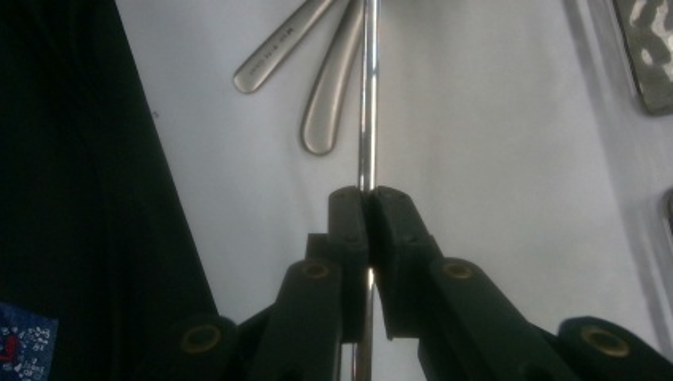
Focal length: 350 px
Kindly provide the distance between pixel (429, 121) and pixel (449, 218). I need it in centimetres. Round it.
approx 5 centimetres
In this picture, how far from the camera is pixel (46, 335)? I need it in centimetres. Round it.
Pixel (46, 335) sits about 19 centimetres away.
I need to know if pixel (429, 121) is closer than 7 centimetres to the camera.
No
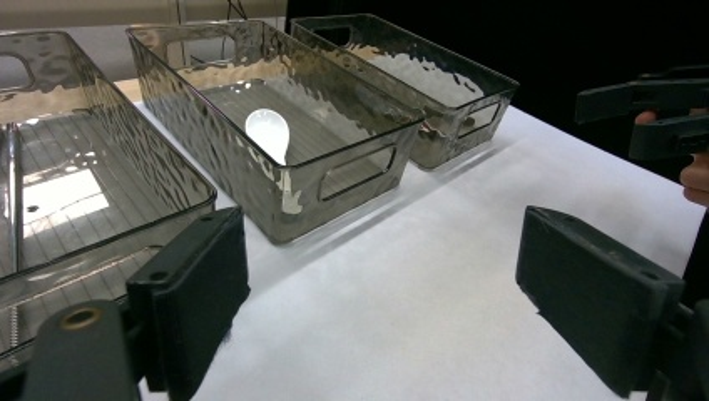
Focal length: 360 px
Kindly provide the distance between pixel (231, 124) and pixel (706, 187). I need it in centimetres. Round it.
approx 35 centimetres
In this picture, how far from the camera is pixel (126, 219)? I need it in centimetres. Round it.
Pixel (126, 219) sits about 27 centimetres away.
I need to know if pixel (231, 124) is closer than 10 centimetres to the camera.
No
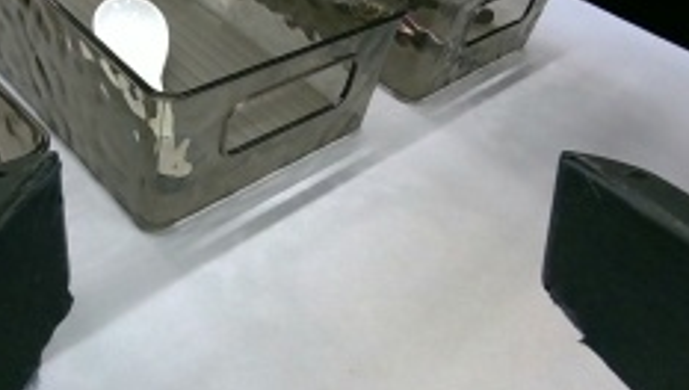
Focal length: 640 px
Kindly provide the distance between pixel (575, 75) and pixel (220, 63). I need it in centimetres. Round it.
approx 26 centimetres
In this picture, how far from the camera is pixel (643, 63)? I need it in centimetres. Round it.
Pixel (643, 63) sits about 52 centimetres away.
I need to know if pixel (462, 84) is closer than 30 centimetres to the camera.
No
